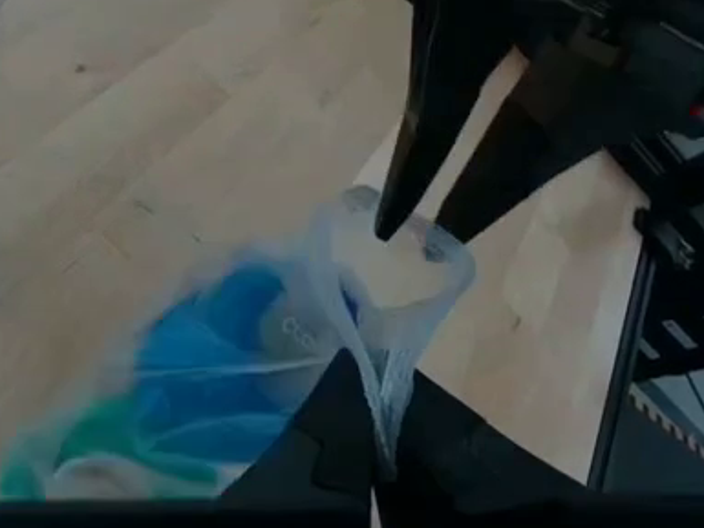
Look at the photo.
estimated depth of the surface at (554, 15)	0.15 m
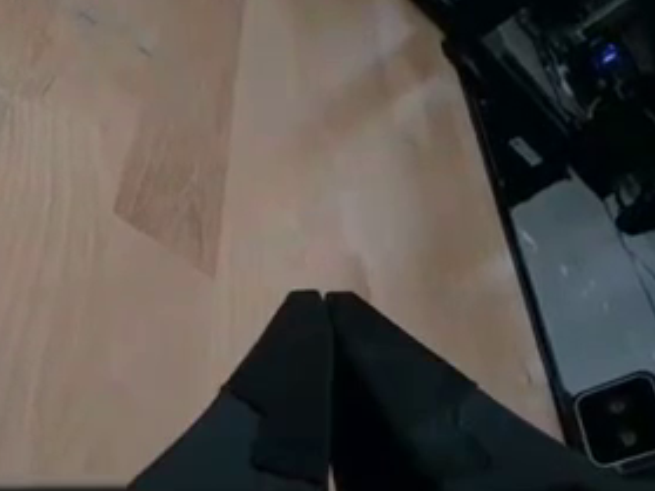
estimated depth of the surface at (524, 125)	0.79 m
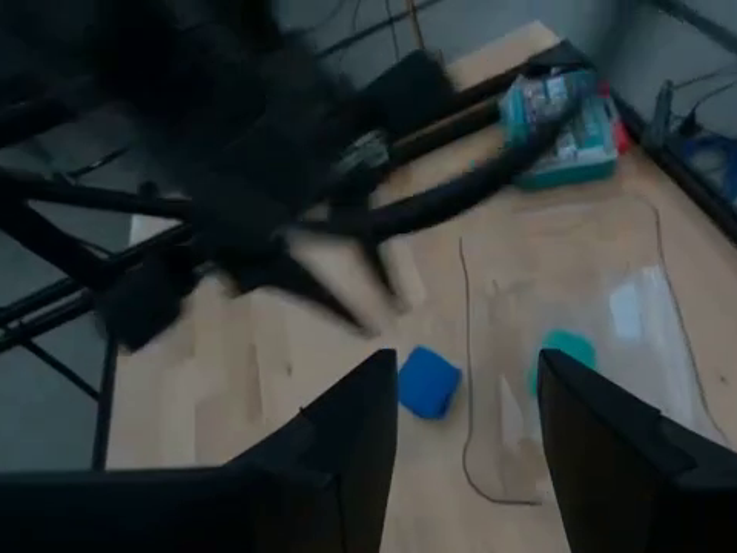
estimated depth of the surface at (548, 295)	0.50 m
